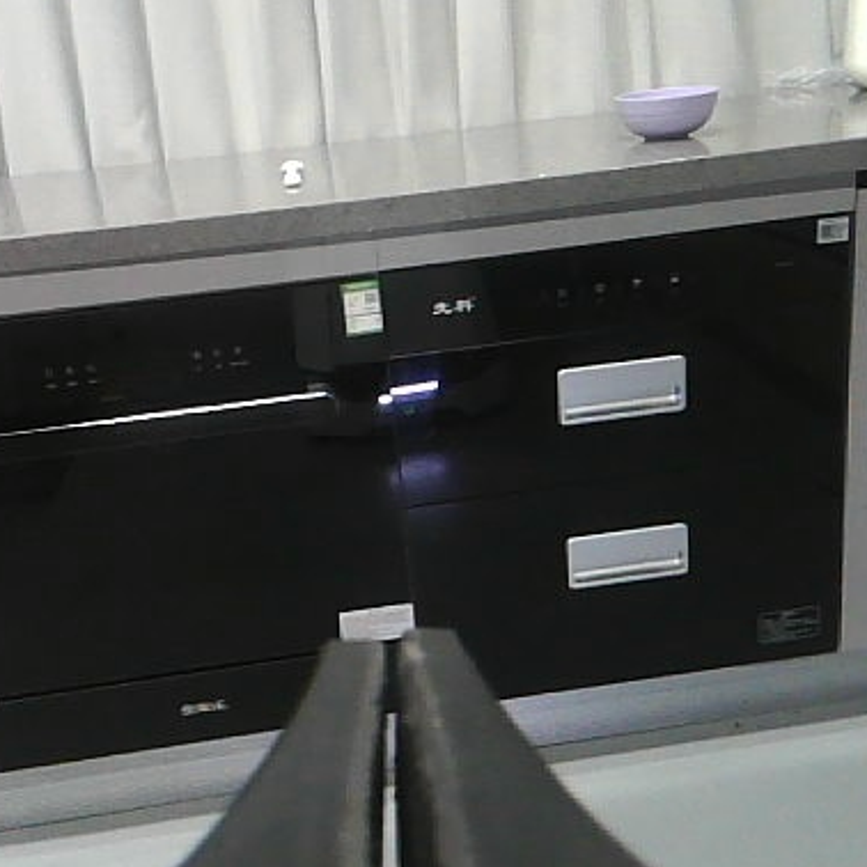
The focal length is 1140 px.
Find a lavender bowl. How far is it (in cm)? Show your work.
Pixel: (666, 111)
Endpoints: (622, 118), (711, 108)
Size in the image = √((711 - 622)² + (118 - 108)²) = 90 px
Actual size ≈ 11.1 cm
Distance = focal length · actual size / size in the image = 1140 · 11.1 / 90 = 140.6 cm
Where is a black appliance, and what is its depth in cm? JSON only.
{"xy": [569, 455], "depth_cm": 146.6}
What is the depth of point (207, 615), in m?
1.480
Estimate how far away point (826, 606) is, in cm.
158.8
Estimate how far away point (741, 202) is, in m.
1.372
